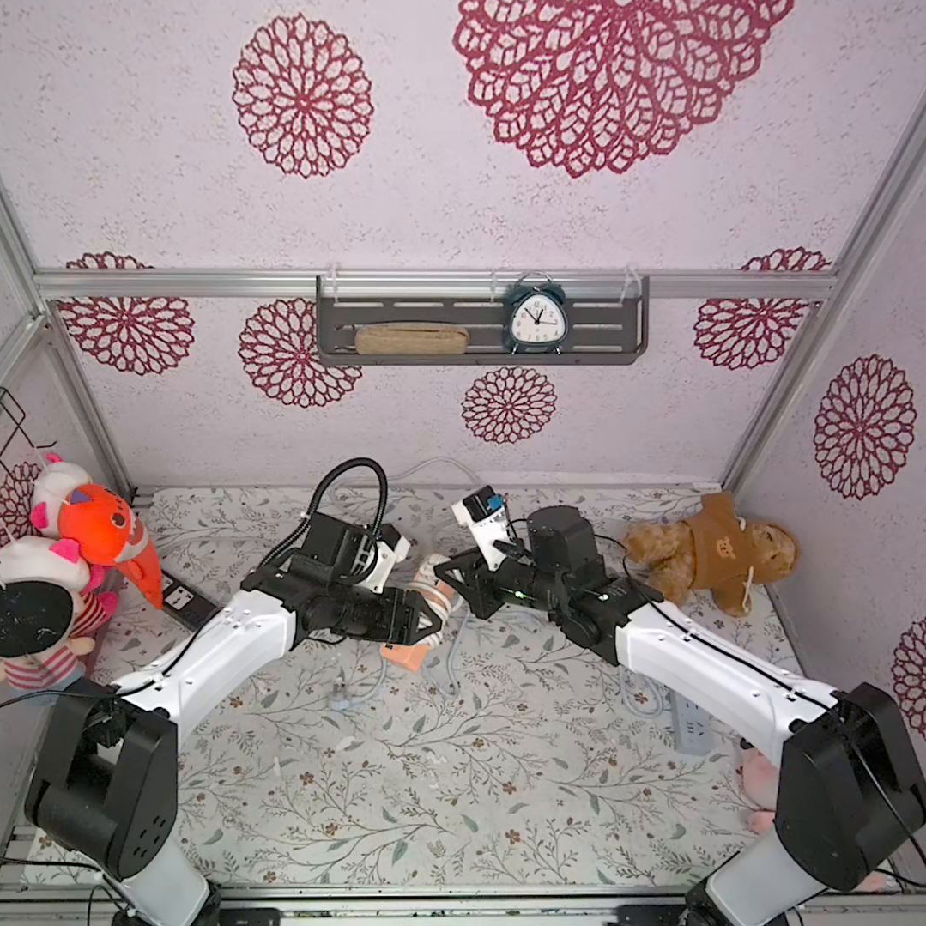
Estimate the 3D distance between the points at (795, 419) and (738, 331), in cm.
19.5
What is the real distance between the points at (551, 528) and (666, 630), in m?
0.148
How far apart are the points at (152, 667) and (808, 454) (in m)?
1.061
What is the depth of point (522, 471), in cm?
127.0
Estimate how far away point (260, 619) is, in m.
0.589
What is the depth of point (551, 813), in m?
0.857
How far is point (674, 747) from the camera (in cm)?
91.4
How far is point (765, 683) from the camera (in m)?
0.506
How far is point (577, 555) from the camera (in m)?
0.649
